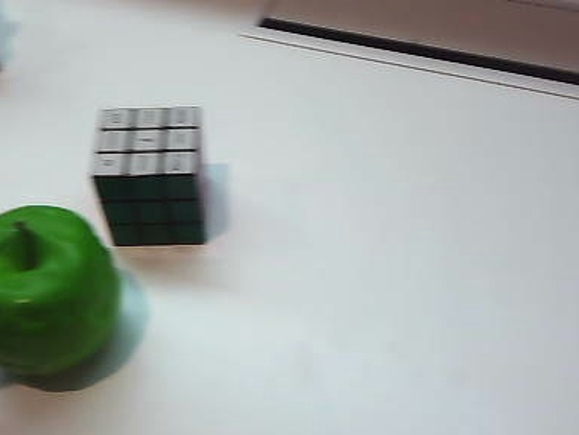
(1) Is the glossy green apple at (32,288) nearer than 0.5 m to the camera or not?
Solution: yes
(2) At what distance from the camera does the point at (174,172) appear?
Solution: 0.361 m
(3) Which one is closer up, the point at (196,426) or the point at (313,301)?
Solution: the point at (196,426)
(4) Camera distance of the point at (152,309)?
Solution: 0.373 m
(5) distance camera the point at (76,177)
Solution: 0.441 m
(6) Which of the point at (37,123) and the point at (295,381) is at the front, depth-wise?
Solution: the point at (295,381)
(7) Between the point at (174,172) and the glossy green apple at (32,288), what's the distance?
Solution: 0.100 m
